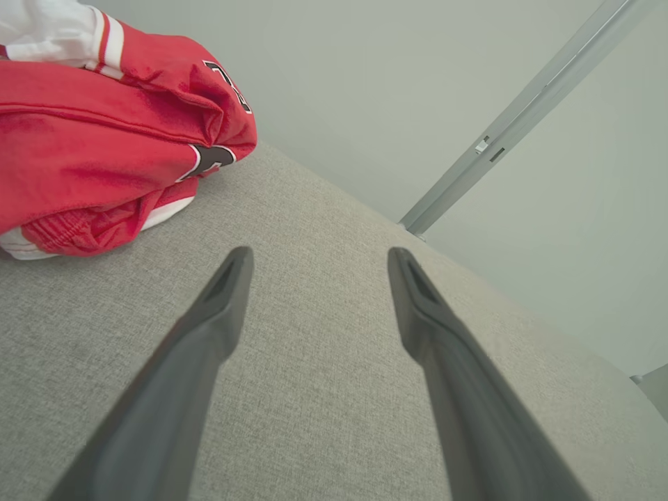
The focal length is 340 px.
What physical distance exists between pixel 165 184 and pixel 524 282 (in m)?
0.941

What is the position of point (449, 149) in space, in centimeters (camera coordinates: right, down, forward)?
(23.8, -21.1, 71.2)

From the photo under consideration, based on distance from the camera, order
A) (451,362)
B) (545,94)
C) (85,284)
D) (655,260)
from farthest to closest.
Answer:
(655,260) > (545,94) > (85,284) > (451,362)

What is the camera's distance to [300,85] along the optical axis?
0.641m

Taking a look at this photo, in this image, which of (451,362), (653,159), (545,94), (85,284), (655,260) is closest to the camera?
(451,362)

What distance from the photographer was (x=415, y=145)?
2.327 feet

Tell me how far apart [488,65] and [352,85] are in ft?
0.809

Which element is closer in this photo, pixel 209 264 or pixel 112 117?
pixel 112 117

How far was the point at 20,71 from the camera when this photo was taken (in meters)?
0.161

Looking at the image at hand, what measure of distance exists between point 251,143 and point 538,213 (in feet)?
2.461

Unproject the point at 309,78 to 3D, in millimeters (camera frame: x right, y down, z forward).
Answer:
(-47, -329, 633)

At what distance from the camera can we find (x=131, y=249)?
205 millimetres

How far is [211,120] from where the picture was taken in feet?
0.749

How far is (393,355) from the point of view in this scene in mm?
276

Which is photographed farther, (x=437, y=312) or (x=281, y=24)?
(x=281, y=24)

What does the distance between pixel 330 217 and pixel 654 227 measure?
2.833 feet

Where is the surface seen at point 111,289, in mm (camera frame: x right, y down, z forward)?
(-127, 22, 183)

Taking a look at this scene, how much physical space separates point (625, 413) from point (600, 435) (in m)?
0.160

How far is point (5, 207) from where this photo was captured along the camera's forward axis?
0.441 feet

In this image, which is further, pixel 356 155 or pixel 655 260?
pixel 655 260

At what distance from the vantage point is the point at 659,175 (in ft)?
2.394

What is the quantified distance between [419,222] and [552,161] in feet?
0.975

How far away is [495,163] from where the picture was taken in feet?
2.404
